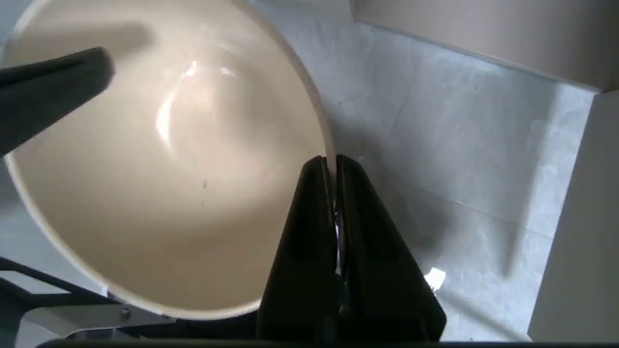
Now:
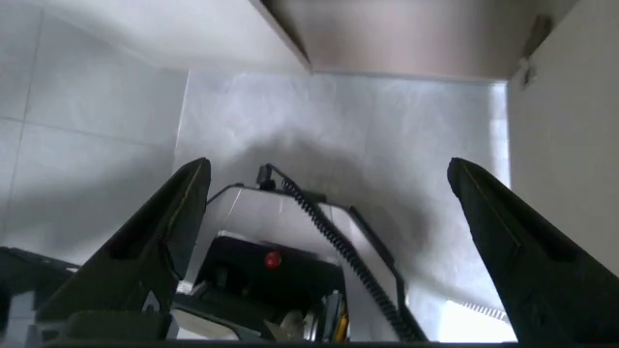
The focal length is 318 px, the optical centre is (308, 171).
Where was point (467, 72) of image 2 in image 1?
[556, 69]
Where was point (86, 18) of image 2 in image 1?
out of view
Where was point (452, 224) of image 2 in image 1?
[471, 232]
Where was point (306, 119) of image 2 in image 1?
[326, 77]
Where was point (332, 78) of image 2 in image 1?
[369, 31]
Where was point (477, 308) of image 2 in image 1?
[474, 317]
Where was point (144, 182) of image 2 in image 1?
hidden
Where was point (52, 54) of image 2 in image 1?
out of view
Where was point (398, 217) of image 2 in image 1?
[414, 212]
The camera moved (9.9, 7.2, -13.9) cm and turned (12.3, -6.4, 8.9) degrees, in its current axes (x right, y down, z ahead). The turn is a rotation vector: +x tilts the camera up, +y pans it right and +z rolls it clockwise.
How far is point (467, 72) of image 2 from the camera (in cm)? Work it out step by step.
In image 1: (556, 69)
Lens distortion: small
Corrected for the turn = (556, 69) rotated by (-12.3, 6.4, -8.9) degrees = (586, 94)
Shift in x = 586 - 467 = 119 px
Pixels from centre = 586 - 308 = 278 px
Depth = (focal length * move right - pixels from centre * move ahead) / shift = (318 * 9.9 - 278 * (-13.9)) / 119 = (3148.2 - (-3864.2)) / 119 = 7012.4 / 119 = 58.9 cm
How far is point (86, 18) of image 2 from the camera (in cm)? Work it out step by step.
In image 1: out of view, so can't triangulate
Estimated depth: about 55.6 cm
